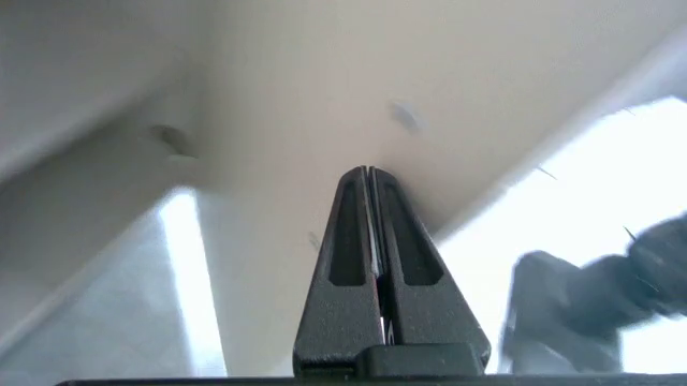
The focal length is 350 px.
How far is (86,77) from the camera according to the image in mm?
410

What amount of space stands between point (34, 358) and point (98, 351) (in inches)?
3.34

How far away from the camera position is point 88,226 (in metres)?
0.583

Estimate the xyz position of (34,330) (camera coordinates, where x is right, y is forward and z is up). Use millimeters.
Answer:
(-516, 587, -223)

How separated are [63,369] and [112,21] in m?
0.552

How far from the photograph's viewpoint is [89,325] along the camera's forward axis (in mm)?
621

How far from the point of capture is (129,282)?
0.685 meters

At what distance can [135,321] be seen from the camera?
0.656 m

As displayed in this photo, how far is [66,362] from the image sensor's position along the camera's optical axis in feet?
1.909

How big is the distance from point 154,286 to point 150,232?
0.403 feet

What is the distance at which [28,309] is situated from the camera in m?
0.498

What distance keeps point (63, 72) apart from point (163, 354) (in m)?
0.501

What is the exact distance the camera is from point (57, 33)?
43.2cm

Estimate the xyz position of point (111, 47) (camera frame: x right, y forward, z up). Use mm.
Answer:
(-295, 446, 194)

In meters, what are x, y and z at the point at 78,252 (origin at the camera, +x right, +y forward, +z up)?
(-0.424, 0.563, -0.087)

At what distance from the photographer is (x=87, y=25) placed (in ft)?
1.476

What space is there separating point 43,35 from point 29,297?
1.193 feet

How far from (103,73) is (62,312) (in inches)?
17.77
